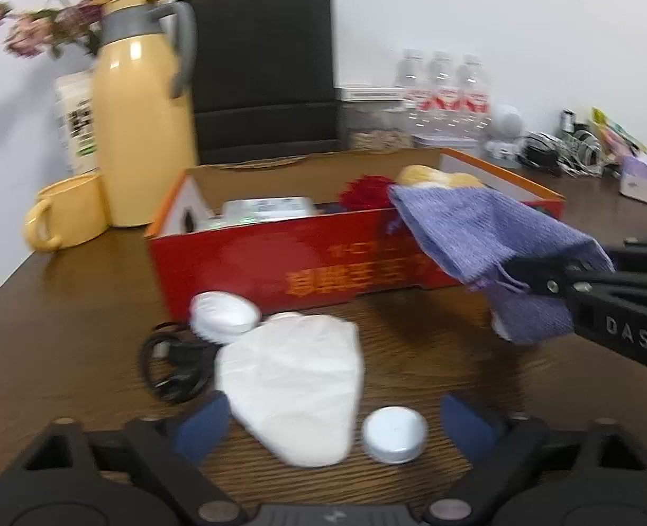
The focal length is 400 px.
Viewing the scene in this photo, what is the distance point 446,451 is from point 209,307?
0.523 feet

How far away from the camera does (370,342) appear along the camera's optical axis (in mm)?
247

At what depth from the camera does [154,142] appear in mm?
448

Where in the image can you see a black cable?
[170,369]

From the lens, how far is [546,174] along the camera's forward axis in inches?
27.67

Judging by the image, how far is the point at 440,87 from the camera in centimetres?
68.3

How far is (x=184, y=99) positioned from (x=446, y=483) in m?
0.501

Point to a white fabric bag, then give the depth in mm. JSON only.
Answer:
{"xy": [294, 390], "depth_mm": 196}

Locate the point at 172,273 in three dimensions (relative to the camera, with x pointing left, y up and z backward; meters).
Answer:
(0.100, -0.006, -0.248)

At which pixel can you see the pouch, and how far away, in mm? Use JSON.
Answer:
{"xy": [487, 231], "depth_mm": 202}

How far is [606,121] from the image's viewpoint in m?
0.756

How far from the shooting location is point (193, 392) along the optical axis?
20.3 centimetres

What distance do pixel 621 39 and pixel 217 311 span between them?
1.147 m

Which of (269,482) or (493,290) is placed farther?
(493,290)

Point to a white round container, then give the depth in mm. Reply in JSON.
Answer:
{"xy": [222, 316], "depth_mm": 233}

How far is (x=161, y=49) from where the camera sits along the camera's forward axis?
1.380 feet

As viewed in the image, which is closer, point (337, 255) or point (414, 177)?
point (337, 255)

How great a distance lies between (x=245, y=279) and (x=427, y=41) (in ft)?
2.181

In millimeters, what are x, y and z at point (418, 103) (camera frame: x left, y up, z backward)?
(-172, 300, -680)

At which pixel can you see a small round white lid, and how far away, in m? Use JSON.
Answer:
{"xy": [394, 435], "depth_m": 0.165}

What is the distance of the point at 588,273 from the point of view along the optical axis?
0.141 metres

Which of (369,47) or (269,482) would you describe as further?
(369,47)
